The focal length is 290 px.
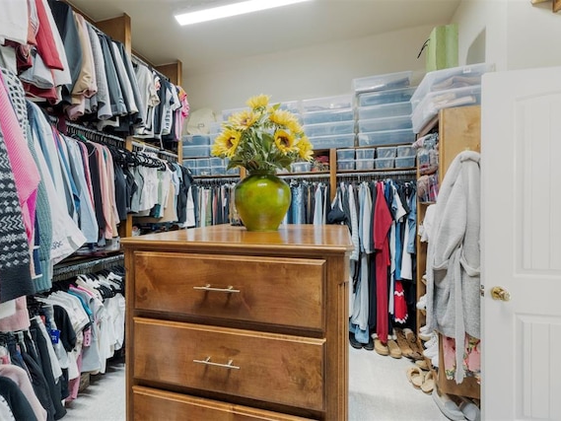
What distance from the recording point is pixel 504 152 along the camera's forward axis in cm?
132

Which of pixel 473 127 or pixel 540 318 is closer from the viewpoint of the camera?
pixel 540 318

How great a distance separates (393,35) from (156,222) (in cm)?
289

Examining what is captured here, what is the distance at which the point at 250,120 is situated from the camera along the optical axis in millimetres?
1013

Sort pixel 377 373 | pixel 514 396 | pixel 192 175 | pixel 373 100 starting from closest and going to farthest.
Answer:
pixel 514 396
pixel 377 373
pixel 373 100
pixel 192 175

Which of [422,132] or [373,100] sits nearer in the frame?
[422,132]

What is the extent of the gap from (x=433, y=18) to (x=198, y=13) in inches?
81.4

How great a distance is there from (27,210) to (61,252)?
0.42 metres

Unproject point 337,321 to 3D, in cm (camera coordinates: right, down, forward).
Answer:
(14, 27, 71)

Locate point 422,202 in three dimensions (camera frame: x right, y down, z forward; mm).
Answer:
(1077, -60, 2220)

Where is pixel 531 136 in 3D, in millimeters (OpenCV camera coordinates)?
(1108, -327, 1302)

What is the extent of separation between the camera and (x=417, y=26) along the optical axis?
2.76 m

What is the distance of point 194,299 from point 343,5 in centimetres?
263

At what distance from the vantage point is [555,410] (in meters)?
1.31

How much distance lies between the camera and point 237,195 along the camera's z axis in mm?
1058

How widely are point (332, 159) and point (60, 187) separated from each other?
2097 millimetres

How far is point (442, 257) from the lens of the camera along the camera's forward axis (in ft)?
5.06

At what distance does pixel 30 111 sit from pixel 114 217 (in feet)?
2.52

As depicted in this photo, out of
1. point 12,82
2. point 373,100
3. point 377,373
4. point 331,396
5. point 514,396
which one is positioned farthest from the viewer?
point 373,100

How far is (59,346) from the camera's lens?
5.12 feet

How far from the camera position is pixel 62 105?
5.76 ft

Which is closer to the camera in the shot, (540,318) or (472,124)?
(540,318)

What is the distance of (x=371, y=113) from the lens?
2.70 metres
